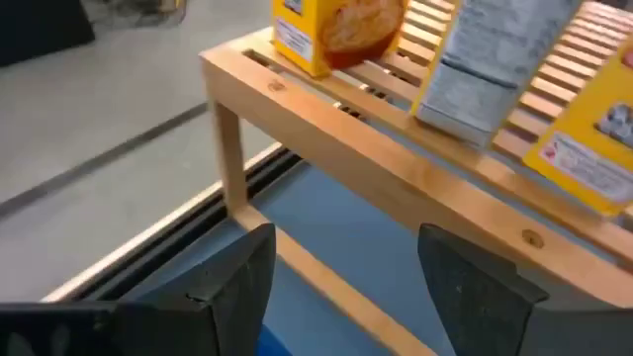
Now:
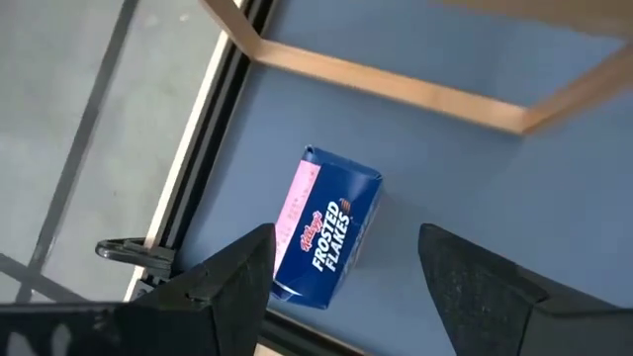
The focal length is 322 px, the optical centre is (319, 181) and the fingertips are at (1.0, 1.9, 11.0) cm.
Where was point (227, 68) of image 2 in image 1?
[203, 211]
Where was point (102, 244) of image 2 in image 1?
out of view
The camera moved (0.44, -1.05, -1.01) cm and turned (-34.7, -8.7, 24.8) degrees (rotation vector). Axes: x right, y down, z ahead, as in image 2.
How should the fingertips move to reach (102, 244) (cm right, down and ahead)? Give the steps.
Match in image 1: out of view, so can't triangulate
Depth ≈ 27.7 cm
Right of the camera ≈ -18.9 cm
Down from the camera ≈ 5.6 cm
From the fingertips = (right, down, depth) − fingertips = (-18.9, 5.6, 27.7) − (1.0, 1.9, 11.0) = (-19.9, 3.7, 16.7) cm
Would the fingertips close on that exact spot? no
